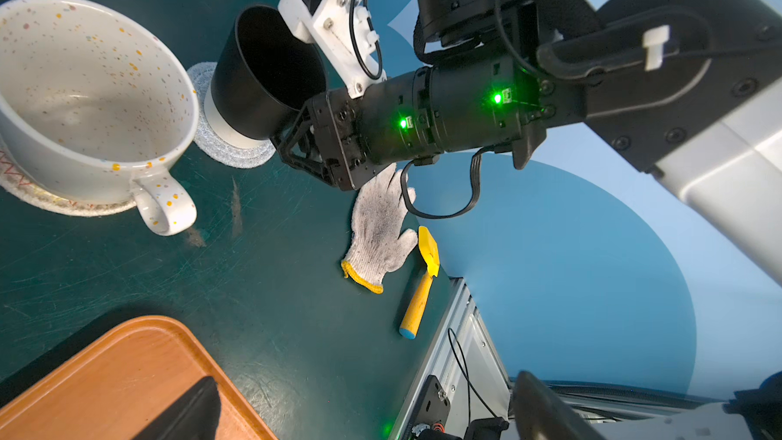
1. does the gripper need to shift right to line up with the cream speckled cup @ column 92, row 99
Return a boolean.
false
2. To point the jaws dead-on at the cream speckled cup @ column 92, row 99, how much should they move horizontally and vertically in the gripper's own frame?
left 0.205 m / up 0.063 m
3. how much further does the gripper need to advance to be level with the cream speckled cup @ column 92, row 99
about 0.176 m
